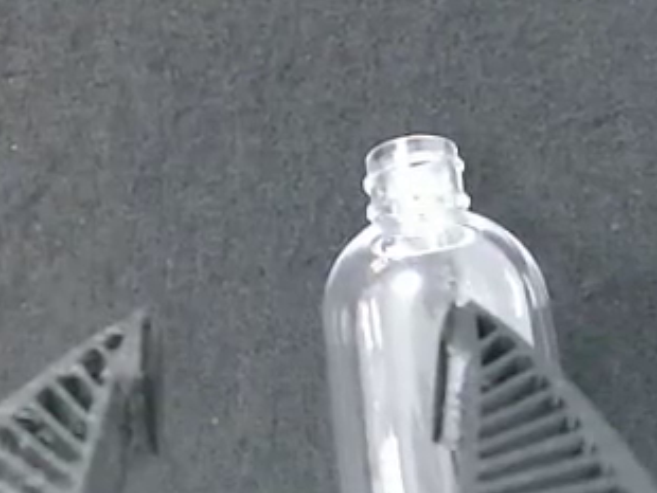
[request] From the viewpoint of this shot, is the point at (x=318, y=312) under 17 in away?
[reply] Yes
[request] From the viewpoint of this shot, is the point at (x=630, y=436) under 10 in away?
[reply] Yes
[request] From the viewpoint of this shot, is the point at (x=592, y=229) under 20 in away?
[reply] Yes
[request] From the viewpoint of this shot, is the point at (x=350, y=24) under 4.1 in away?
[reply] No
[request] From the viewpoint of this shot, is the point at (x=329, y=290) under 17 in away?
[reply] Yes
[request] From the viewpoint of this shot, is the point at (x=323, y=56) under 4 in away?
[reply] No
